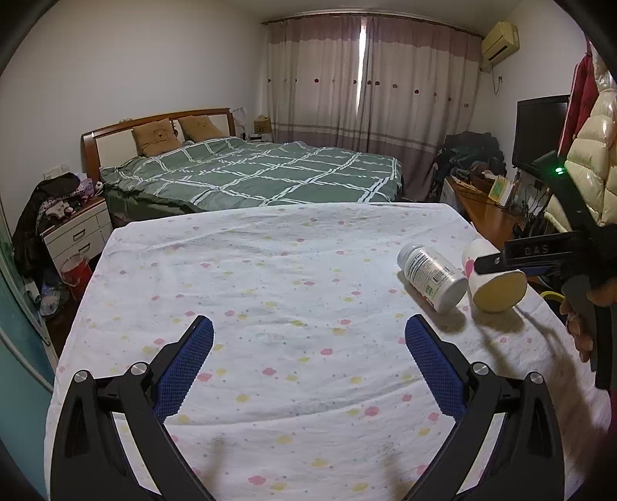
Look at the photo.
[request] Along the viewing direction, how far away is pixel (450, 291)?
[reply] About 198 mm from the camera.
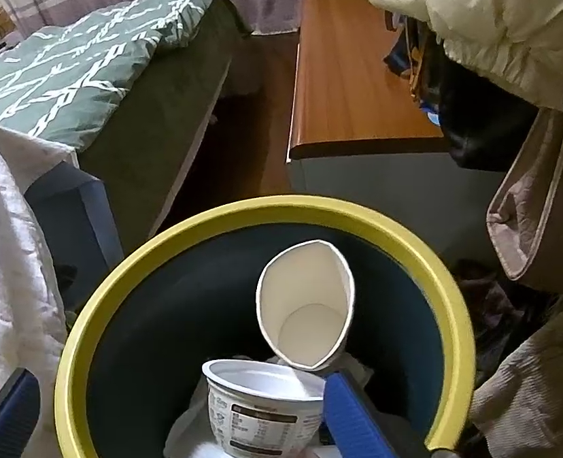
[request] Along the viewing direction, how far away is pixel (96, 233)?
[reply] About 586 mm from the camera.
